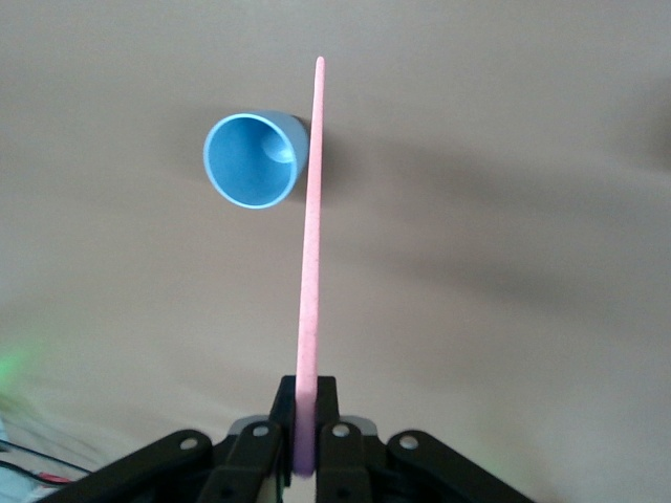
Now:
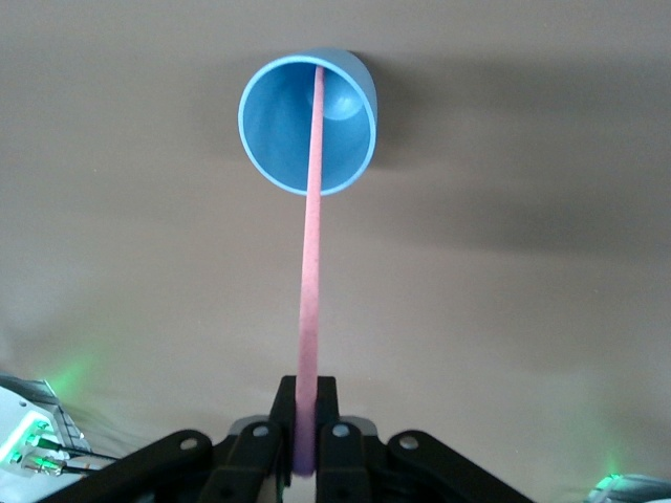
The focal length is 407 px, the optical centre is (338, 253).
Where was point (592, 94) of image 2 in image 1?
[459, 172]
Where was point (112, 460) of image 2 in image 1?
[27, 459]
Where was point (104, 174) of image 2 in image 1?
[90, 178]
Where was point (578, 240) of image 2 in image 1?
[452, 278]
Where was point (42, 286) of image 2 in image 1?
[7, 268]
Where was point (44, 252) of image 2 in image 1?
[18, 237]
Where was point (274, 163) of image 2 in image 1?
[226, 184]
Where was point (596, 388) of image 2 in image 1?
[470, 408]
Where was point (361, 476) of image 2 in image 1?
on the gripper
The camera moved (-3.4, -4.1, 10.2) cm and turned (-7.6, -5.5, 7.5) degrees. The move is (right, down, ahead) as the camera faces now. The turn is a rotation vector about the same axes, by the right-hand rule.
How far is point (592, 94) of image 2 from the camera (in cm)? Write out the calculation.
Same point in image 1: (459, 172)
Lens distortion: small
Corrected for the turn = (459, 172) rotated by (7.6, 5.5, -7.5) degrees = (492, 91)
Parallax in x = 492 − 592 = -100 px
Pixels from centre = 492 − 338 = 154 px
Depth = (focal length × move right − pixels from centre × move ahead) ÷ parallax = (407 × (-3.4) − 154 × 10.2) ÷ (-100) = (-1383.8 − 1570.8) ÷ (-100) = -2954.6 ÷ (-100) = 29.5 cm
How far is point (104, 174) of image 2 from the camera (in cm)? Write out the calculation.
Same point in image 1: (90, 178)
Lens distortion: small
Corrected for the turn = (90, 178) rotated by (7.6, 5.5, -7.5) degrees = (124, 156)
Parallax in x = 124 − 104 = 20 px
Pixels from centre = 124 − 338 = -214 px
Depth = (focal length × move right − pixels from centre × move ahead) ÷ parallax = (407 × (-3.4) − (-214) × 10.2) ÷ 20 = (-1383.8 − (-2182.8)) ÷ 20 = 799 ÷ 20 = 40.0 cm
